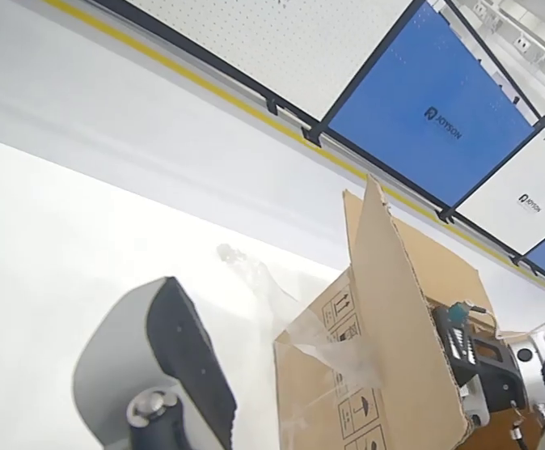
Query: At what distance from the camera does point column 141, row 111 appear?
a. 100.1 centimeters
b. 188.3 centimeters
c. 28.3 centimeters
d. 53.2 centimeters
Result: b
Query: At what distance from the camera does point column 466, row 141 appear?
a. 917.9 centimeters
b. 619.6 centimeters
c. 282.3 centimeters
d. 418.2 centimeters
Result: c
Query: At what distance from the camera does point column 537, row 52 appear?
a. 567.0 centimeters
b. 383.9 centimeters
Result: a
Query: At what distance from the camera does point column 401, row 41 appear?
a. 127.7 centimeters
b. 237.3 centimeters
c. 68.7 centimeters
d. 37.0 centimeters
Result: b
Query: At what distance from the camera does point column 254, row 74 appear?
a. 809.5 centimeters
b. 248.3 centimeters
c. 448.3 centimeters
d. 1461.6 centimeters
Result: b
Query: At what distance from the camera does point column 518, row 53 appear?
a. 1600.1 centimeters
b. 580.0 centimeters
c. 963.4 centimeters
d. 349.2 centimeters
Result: b
